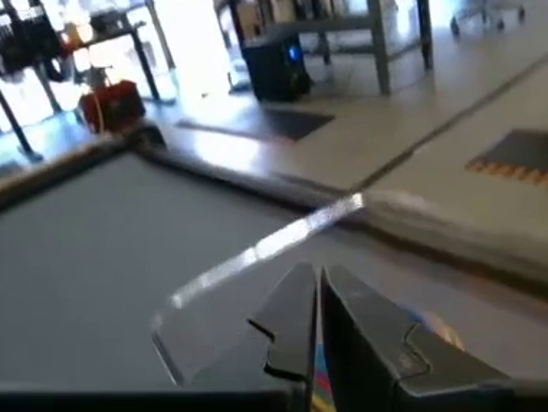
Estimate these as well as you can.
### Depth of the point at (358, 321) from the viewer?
around 2.9 inches

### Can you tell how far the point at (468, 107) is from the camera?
around 101.1 inches

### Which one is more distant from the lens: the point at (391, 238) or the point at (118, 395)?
the point at (391, 238)

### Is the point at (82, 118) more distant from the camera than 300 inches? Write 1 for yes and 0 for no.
0

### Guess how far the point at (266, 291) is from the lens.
around 15.1 inches

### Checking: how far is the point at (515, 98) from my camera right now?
around 100.6 inches

